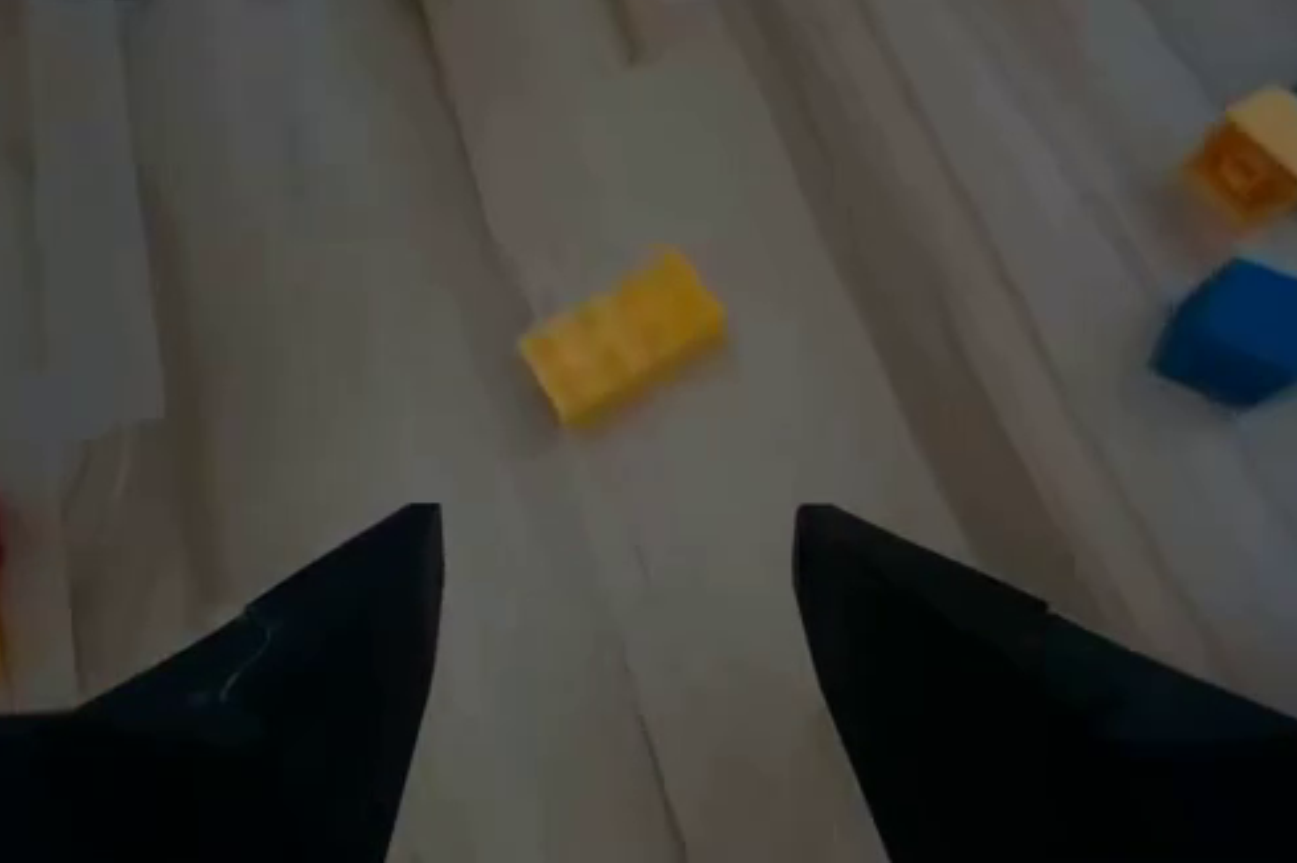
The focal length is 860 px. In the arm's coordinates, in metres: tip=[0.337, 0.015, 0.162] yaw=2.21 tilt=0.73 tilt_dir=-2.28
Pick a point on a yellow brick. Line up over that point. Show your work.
Yellow brick: pixel (1274, 152)
Spot straight below the gripper: (685, 634)
Error right in the picture ≈ 0.185 m
Error up in the picture ≈ 0.137 m
Picture right, in the arm's axes = (cos(yaw), sin(yaw)) = (cos(2.21), sin(2.21)) = (-0.597, 0.803)
Picture up, in the arm's axes = (-sin(yaw), cos(yaw)) = (-0.803, -0.597)
Move = error right * picture right + error up * picture up = 0.185 * (-0.597, 0.803) + 0.137 * (-0.803, -0.597) = (-0.220, 0.067) m
New position = tip + move = (0.337, 0.015) + (-0.220, 0.067) = (0.117, 0.082) m
Distance to move = sqrt((-0.220)^2 + 0.067^2) = 0.230 m
Lined up before moving (within 0.02 m)? 0.230 >= 0.02, so no
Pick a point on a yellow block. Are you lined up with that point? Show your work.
Yellow block: pixel (599, 356)
Spot straight below the gripper: (685, 634)
Error right in the picture ≈ -0.022 m
Error up in the picture ≈ 0.088 m
Picture right, in the arm's axes = (cos(yaw), sin(yaw)) = (cos(2.21), sin(2.21)) = (-0.597, 0.803)
Picture up, in the arm's axes = (-sin(yaw), cos(yaw)) = (-0.803, -0.597)
Move = error right * picture right + error up * picture up = -0.022 * (-0.597, 0.803) + 0.088 * (-0.803, -0.597) = (-0.058, -0.070) m
New position = tip + move = (0.337, 0.015) + (-0.058, -0.070) = (0.279, -0.055) m
Distance to move = sqrt((-0.058)^2 + (-0.070)^2) = 0.091 m
Lined up (within 0.02 m)? 0.091 >= 0.02, so no
